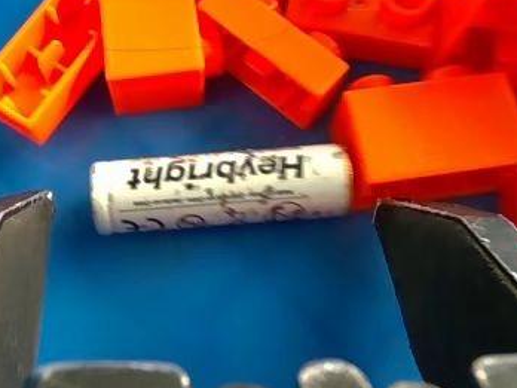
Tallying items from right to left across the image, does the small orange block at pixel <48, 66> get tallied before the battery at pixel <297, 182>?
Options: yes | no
no

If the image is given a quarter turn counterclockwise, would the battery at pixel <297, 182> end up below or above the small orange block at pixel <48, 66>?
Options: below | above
above

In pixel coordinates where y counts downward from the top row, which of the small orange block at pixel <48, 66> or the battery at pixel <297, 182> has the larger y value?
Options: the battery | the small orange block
the battery

